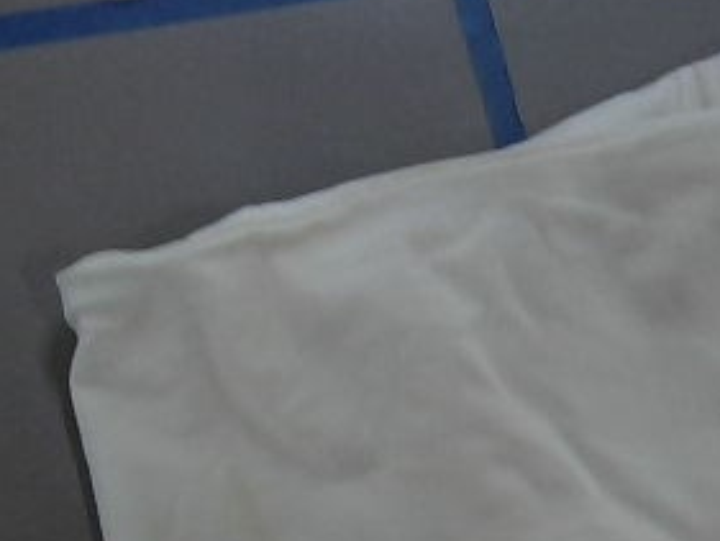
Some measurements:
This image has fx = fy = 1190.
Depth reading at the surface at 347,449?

approx. 28.8 centimeters

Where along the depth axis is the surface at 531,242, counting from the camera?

approx. 30.9 centimeters

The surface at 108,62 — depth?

approx. 32.3 centimeters

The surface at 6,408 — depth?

approx. 29.4 centimeters

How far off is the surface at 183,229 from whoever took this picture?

approx. 31.1 centimeters

